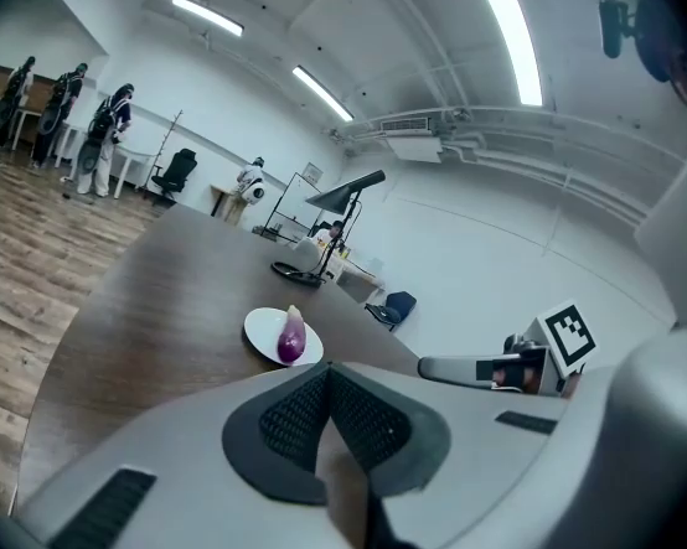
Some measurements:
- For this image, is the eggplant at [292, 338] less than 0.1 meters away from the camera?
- no
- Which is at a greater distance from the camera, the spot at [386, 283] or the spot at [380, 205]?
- The spot at [380, 205] sits farther back.
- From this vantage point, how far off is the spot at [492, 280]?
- The camera is 1.93 meters from the spot at [492, 280].
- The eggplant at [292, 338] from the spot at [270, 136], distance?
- Looks like 4.28 meters.
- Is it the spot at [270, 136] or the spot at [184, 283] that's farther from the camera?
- Probably the spot at [270, 136].
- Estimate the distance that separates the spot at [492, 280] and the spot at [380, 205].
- roughly 2.24 meters
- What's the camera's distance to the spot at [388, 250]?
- Roughly 2.96 meters from the viewpoint.
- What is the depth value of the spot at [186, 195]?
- 2.70 meters or so.
